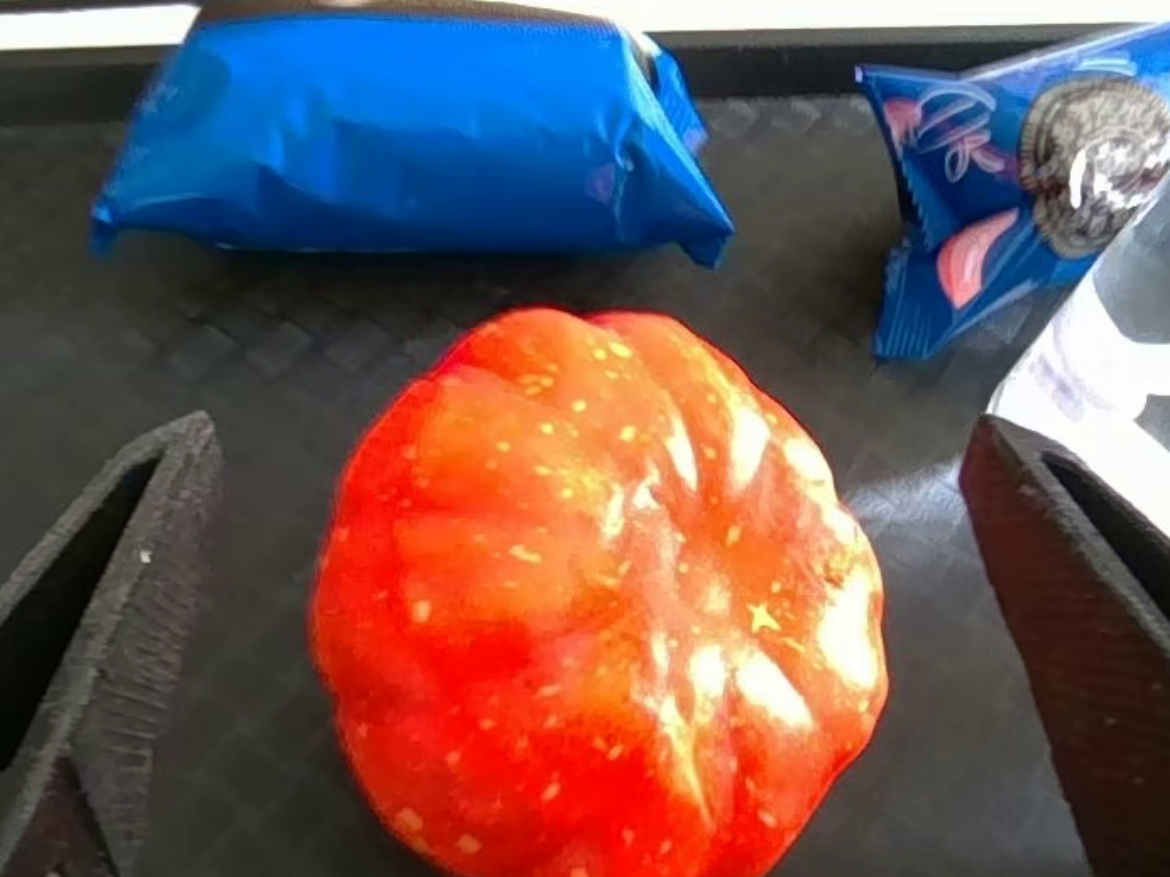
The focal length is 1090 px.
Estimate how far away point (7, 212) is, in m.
0.23
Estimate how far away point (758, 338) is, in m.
0.22
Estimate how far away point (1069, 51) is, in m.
0.21
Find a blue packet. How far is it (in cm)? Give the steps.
Location: (401, 124)
Opposite edges: (133, 117), (703, 135)
Size in pixels = √((703 − 133)² + (135 − 117)²) = 570 px
True size ≈ 10.9 cm
Distance = focal length × true size / size in pixels = 1090 × 10.9 / 570 = 20.8 cm
